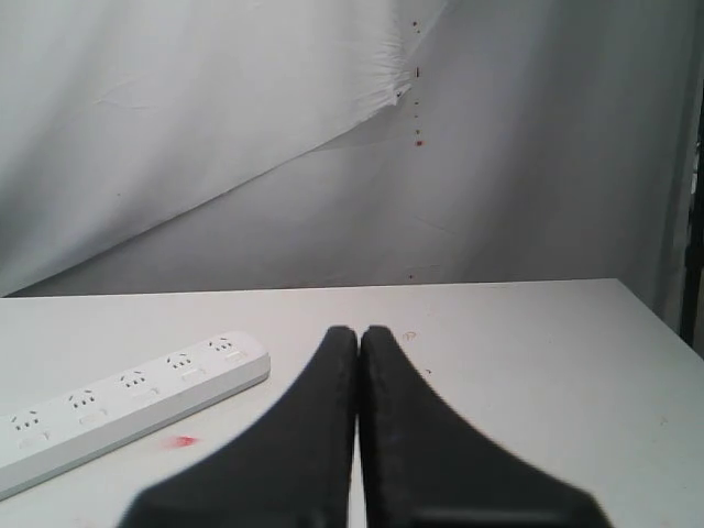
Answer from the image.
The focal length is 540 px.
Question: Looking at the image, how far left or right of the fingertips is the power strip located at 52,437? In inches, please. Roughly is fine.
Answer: 9 inches to the left

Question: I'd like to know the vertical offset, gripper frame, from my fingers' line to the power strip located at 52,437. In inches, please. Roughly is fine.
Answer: 8 inches down

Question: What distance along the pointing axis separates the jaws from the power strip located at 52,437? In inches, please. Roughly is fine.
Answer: about 9 inches

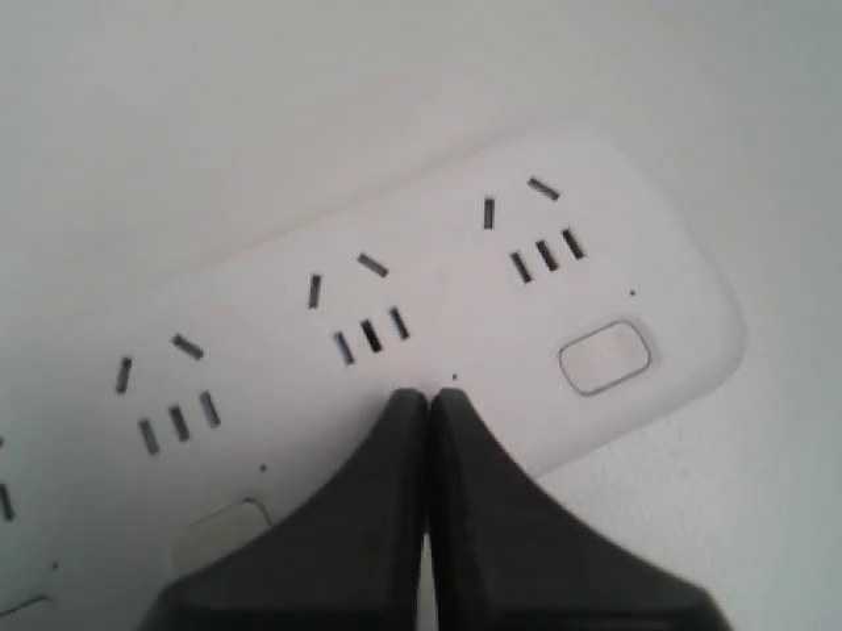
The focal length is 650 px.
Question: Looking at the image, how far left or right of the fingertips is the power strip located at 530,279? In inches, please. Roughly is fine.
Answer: 1 inch to the right

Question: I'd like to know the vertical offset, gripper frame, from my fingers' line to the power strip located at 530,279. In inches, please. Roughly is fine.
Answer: 1 inch up

